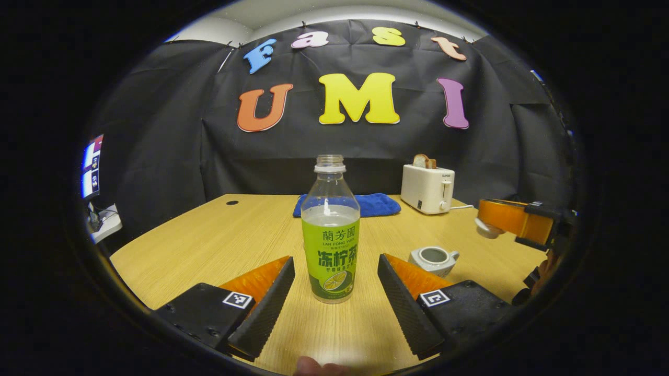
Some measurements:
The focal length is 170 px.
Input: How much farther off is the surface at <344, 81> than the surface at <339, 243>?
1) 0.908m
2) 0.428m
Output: 2) 0.428m
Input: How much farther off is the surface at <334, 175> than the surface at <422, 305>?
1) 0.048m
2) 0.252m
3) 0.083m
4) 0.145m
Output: 3) 0.083m
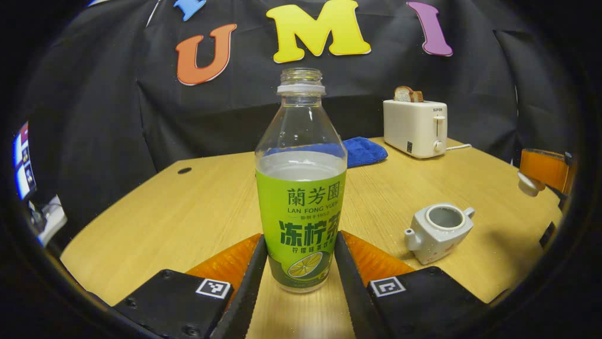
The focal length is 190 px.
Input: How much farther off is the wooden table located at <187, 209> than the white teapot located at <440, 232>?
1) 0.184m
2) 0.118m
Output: 1) 0.184m
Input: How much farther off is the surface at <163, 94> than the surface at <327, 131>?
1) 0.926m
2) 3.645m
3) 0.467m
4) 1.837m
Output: 3) 0.467m
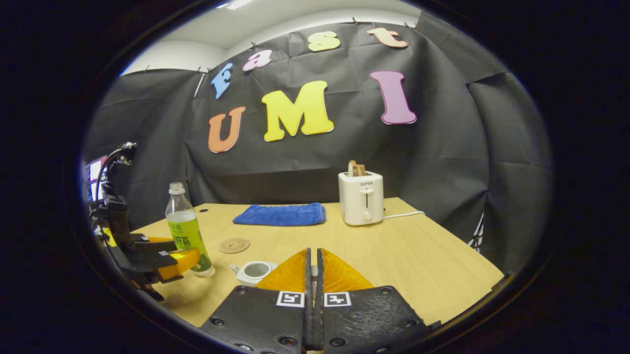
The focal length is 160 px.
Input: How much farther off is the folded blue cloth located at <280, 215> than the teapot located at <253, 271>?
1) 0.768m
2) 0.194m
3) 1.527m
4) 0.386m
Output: 4) 0.386m
